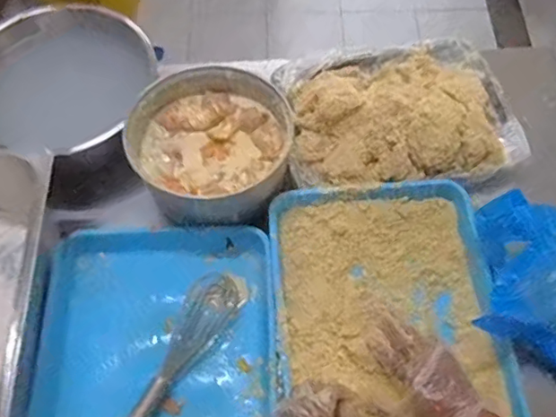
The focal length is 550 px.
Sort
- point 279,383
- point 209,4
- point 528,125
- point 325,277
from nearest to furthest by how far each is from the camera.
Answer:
1. point 279,383
2. point 325,277
3. point 528,125
4. point 209,4

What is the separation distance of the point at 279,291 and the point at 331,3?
1766 millimetres

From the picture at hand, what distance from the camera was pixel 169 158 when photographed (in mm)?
826

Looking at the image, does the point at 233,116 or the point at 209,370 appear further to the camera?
the point at 233,116

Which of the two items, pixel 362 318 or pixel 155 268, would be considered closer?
pixel 362 318

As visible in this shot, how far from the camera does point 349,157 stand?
0.84 meters

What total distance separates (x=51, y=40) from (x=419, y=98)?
1.861ft

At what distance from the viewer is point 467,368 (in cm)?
70.1

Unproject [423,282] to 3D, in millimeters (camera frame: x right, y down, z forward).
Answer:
(214, 109, 791)

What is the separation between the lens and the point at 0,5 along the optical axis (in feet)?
6.49

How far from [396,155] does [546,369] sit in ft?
1.21

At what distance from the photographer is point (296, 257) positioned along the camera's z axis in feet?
2.59

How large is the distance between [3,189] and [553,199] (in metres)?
0.89

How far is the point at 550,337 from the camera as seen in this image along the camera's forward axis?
697mm

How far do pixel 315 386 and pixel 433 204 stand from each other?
34.8 cm

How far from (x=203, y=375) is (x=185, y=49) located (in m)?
1.69

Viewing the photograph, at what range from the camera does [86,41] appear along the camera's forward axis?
91.8 cm

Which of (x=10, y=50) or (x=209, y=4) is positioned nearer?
(x=10, y=50)

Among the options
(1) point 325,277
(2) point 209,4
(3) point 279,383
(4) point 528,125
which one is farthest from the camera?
(2) point 209,4

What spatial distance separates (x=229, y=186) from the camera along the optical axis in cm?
79.1

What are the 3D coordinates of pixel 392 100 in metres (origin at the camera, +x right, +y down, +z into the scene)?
(0.173, -0.159, 0.839)

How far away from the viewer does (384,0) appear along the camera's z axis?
2221 millimetres

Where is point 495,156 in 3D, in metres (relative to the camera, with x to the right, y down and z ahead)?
(0.342, -0.080, 0.861)
